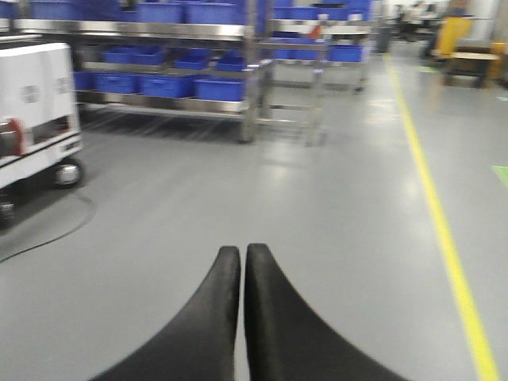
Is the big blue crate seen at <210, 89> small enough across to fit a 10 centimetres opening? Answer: No
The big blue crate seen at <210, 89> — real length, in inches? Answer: 14.6 inches or so.
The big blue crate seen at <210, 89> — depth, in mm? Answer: Its depth is about 3037 millimetres.
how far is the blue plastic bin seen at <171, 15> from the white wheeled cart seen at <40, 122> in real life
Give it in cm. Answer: approx 142.9 centimetres
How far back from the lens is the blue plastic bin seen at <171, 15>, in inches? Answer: Looks like 118.9 inches.
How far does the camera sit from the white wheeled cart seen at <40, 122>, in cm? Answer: Roughly 207.5 centimetres from the viewpoint.
